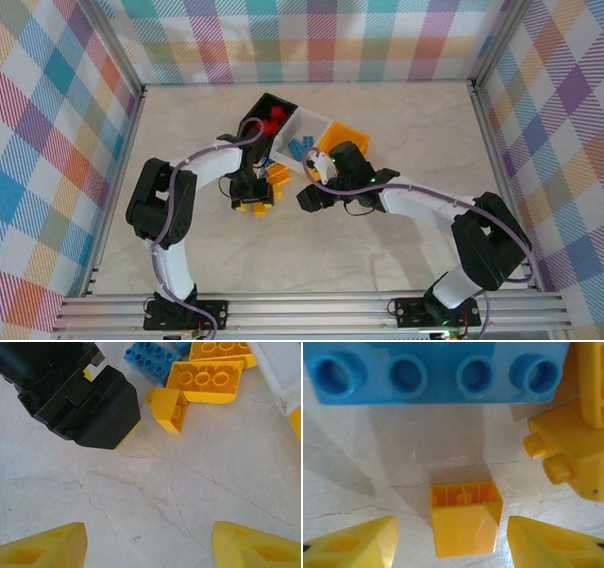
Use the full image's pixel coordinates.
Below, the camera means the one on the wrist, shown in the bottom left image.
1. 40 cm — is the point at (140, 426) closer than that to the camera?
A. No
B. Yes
B.
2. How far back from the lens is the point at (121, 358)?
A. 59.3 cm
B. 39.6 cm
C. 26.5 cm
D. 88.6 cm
C.
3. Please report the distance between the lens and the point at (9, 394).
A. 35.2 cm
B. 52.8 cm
A.
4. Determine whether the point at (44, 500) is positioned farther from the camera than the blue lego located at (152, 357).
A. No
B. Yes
B.
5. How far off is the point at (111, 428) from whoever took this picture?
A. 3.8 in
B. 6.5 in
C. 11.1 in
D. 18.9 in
B.
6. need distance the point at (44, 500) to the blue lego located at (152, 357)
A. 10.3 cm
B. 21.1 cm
B.
